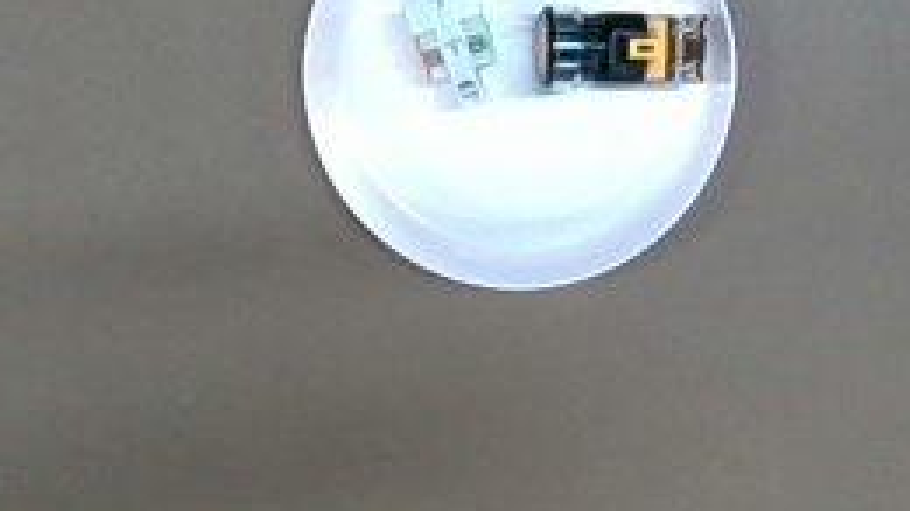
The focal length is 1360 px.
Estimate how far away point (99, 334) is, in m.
0.62
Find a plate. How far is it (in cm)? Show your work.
Location: (533, 187)
Opposite edges: (306, 71), (736, 71)
Size in pixels = 736 - 306 = 430 px
True size ≈ 18.4 cm
Depth = focal length · true size / size in pixels = 1360 · 18.4 / 430 = 58.2 cm
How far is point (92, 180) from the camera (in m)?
0.61
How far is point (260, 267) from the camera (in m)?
0.61
